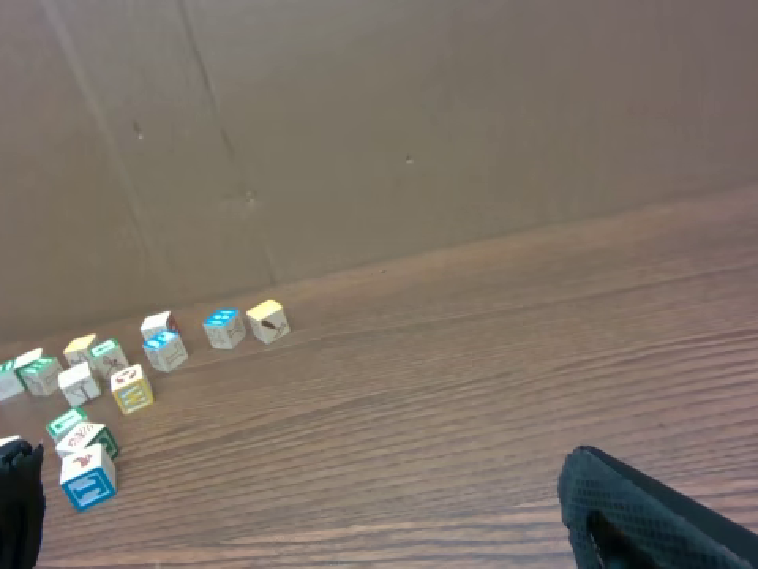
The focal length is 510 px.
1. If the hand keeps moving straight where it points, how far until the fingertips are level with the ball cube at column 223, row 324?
I'd say 38.9 centimeters.
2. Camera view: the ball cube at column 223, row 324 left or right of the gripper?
Left, that's it.
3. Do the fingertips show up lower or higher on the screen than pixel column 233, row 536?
In the photo, the fingertips appear higher than pixel column 233, row 536.
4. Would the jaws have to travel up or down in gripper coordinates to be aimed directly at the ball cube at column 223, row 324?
Move the gripper down.
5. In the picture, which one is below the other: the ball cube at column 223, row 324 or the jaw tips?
In the picture, the jaw tips are below the ball cube at column 223, row 324.
